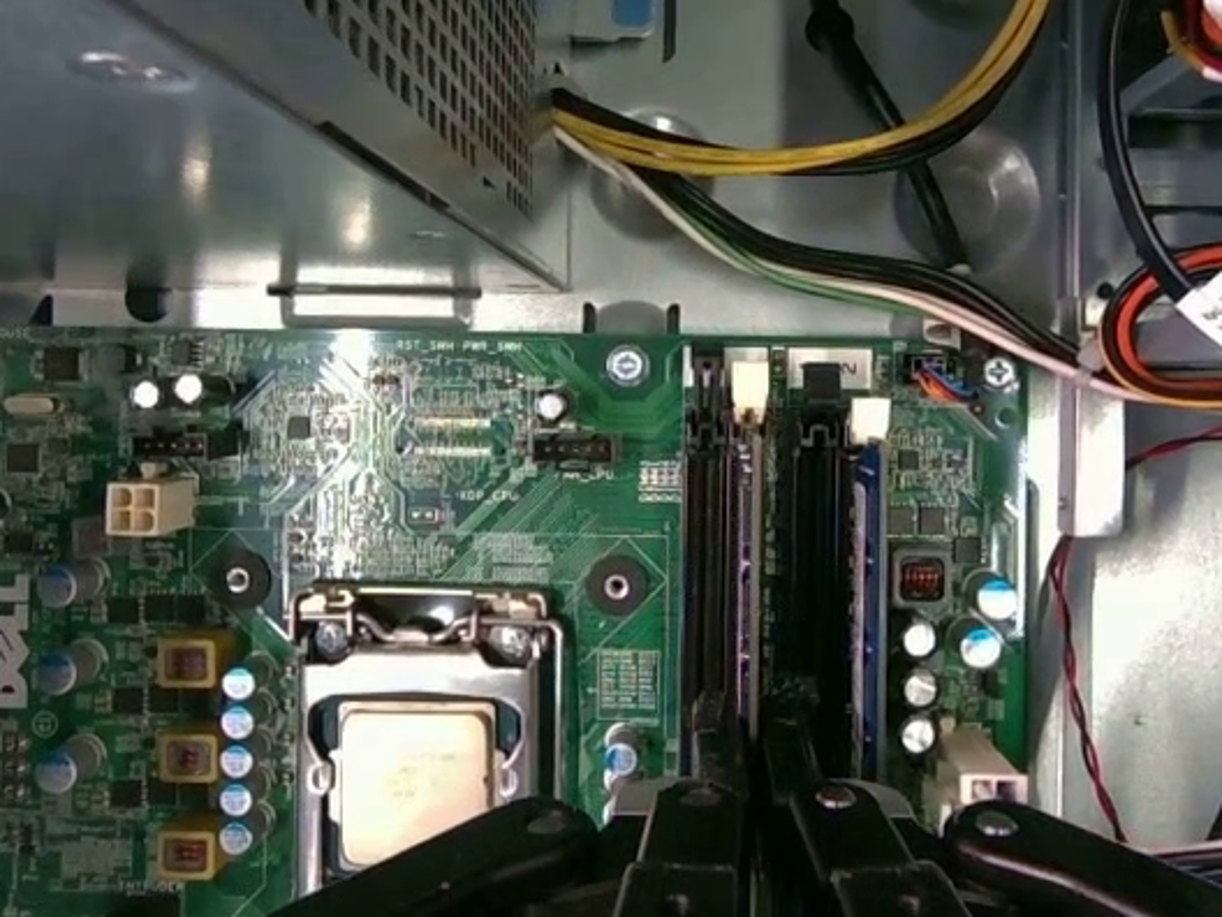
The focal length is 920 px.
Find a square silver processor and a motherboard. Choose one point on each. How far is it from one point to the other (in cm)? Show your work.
Square silver processor: at (413, 760), depth ~ 17.4 cm
Motherboard: at (311, 598), depth ~ 17.6 cm
Gap across the image ~ 3.6 cm
Depth gap = 17.6 - 17.4 = 0.2 cm
Distance = sqrt(gap across the image**2 + depth gap**2) = sqrt(3.6**2 + 0.2**2) = 3.6 cm
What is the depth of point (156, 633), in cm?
18.0
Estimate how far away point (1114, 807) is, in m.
0.192
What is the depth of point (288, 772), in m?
0.176
